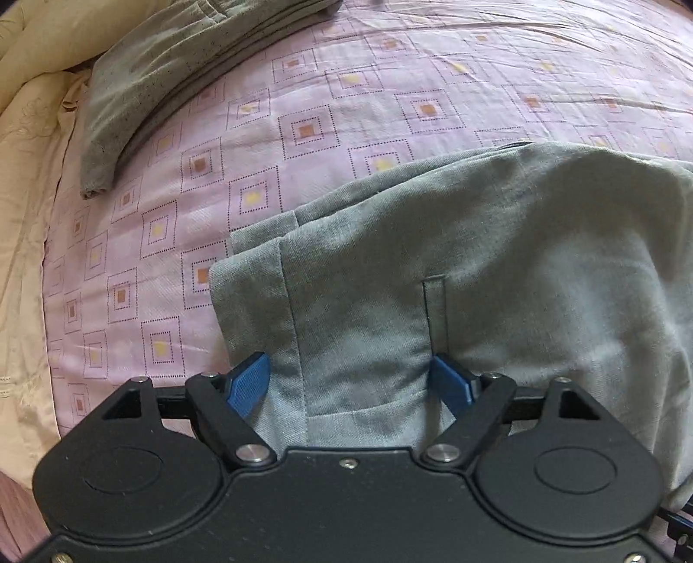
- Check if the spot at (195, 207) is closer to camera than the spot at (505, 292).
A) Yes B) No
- B)
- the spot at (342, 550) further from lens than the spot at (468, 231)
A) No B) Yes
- A)
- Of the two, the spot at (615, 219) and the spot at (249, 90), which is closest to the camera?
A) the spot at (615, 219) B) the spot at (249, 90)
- A)
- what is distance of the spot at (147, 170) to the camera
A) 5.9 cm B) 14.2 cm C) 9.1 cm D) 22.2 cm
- D)
